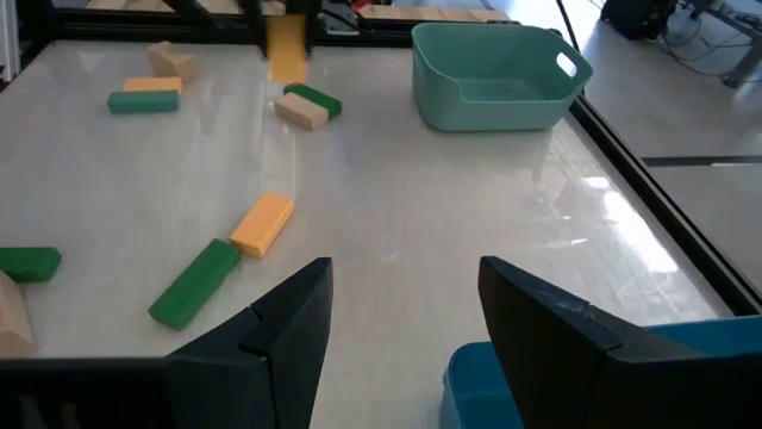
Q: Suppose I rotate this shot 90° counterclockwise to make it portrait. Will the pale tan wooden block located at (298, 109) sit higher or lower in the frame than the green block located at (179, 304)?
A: higher
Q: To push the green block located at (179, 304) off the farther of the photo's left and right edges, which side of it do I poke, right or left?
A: left
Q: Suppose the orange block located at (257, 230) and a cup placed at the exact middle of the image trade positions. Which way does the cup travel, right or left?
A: left
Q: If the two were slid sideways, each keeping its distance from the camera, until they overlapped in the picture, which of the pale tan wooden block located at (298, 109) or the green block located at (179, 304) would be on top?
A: the green block
